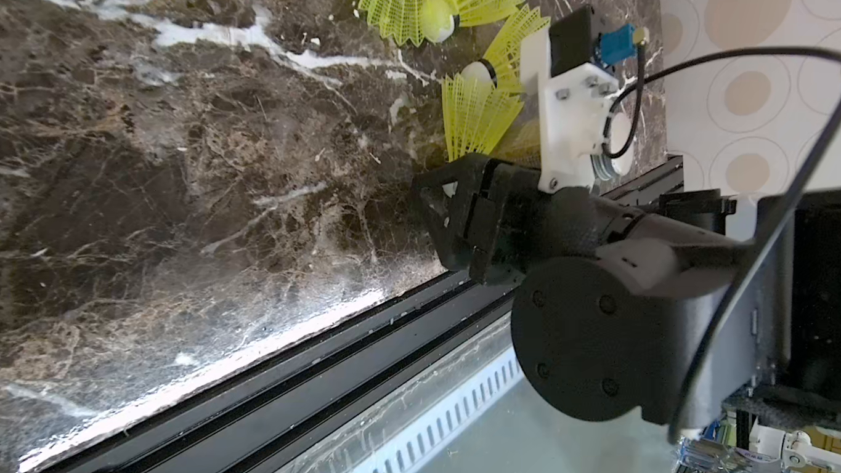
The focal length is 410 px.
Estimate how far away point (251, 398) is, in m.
0.24
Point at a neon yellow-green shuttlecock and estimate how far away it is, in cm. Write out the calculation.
Pixel: (482, 108)
Edge pixels: (444, 118), (519, 112)
Size in pixels = √((519 − 444)² + (118 − 112)²) = 75 px
Physical size ≈ 5.6 cm
Depth = focal length × physical size / size in pixels = 410 × 5.6 / 75 = 30.6 cm
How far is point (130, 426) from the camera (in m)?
0.20
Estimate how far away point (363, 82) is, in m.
0.28
